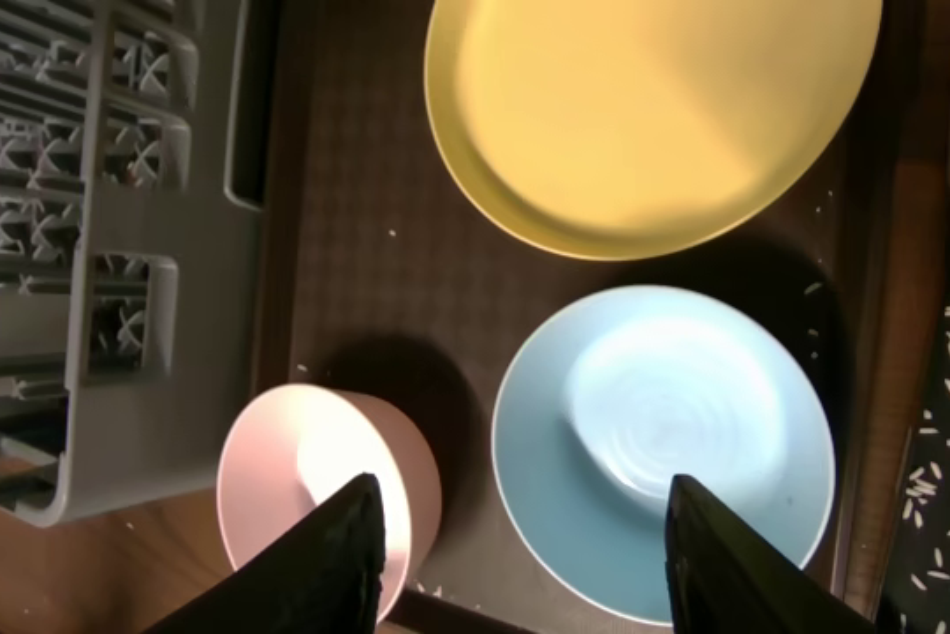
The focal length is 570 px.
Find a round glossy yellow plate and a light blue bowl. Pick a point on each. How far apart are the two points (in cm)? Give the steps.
Round glossy yellow plate: pixel (634, 115), depth ~ 24.7 cm
Light blue bowl: pixel (653, 390), depth ~ 24.2 cm
Offset in the image plane ~ 11.8 cm
Depth offset = 24.7 - 24.2 = 0.5 cm
Distance = sqrt(offset in the image plane**2 + depth offset**2) = sqrt(11.8**2 + 0.5**2) = 11.8 cm
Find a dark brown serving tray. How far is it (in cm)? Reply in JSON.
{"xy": [407, 293], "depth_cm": 29.5}
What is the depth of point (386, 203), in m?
0.301
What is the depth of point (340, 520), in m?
0.083
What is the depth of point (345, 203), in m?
0.312
